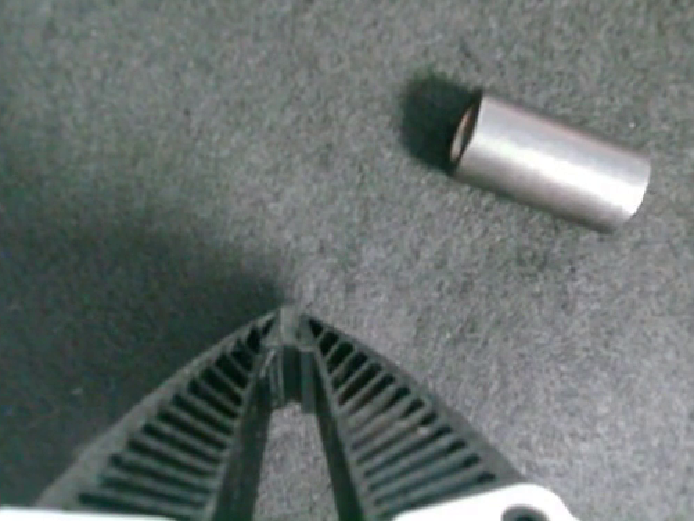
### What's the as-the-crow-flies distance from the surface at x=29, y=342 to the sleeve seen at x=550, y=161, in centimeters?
10.7

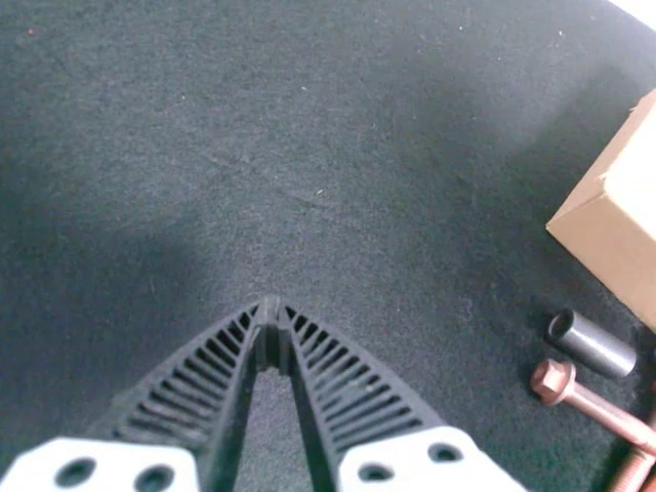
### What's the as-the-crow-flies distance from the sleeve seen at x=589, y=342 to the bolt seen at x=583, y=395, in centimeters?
2.2

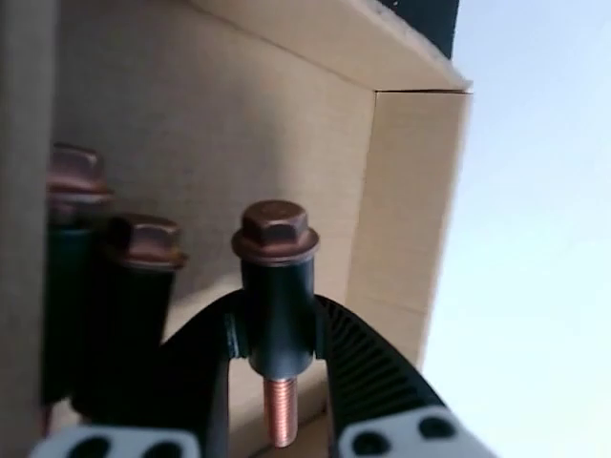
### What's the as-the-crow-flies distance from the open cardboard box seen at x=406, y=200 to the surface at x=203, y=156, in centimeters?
9.2

